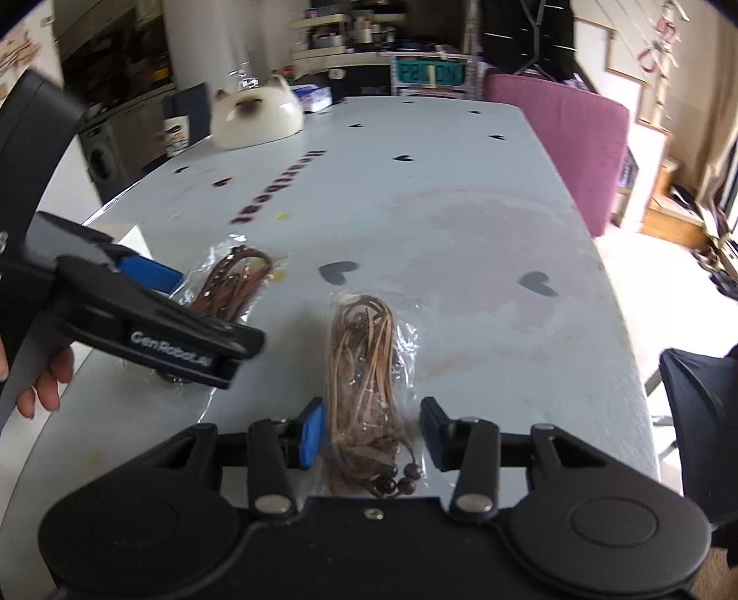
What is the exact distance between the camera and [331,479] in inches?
5.14

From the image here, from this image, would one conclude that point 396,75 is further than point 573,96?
Yes

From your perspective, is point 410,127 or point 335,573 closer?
point 335,573

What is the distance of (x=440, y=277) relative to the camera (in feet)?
0.81

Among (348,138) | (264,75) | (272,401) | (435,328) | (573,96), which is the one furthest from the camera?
(264,75)

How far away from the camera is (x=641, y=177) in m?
1.41

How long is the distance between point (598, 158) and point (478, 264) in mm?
1630

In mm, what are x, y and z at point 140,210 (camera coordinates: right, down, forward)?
(-344, -160, 396)

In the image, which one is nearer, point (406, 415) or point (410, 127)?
point (406, 415)

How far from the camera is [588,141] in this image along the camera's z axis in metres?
1.26

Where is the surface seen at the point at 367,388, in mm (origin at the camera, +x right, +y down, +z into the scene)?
(-4, 29, 144)

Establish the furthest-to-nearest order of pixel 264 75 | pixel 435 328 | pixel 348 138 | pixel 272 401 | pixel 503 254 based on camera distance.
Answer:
pixel 264 75, pixel 348 138, pixel 503 254, pixel 435 328, pixel 272 401

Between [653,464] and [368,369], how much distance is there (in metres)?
0.17

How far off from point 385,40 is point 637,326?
6.195 feet

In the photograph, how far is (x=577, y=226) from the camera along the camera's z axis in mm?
299

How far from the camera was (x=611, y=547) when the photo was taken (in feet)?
0.12

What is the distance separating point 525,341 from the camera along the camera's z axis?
0.20 m

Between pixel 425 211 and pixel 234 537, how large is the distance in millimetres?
316

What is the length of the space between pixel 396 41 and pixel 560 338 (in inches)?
77.93

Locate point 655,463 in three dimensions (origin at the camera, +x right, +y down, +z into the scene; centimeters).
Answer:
(15.7, 8.1, 13.3)

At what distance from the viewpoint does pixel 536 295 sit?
230mm

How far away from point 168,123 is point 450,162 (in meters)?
1.85

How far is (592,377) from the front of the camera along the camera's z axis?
0.584 feet
